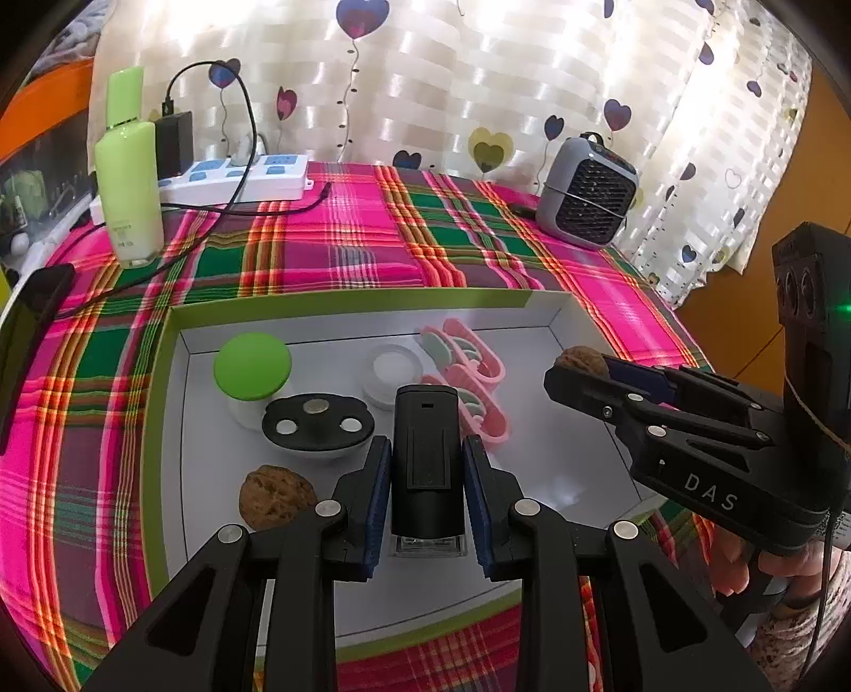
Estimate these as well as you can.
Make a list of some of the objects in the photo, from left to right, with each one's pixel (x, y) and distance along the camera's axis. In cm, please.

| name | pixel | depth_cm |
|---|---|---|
| green round cap container | [250, 367] | 11.6 |
| white power strip | [276, 177] | 24.3 |
| black oval plastic part | [318, 419] | 12.4 |
| pink plastic clip | [490, 372] | 17.0 |
| pink plastic clip | [494, 429] | 14.8 |
| gray portable heater | [589, 191] | 30.1 |

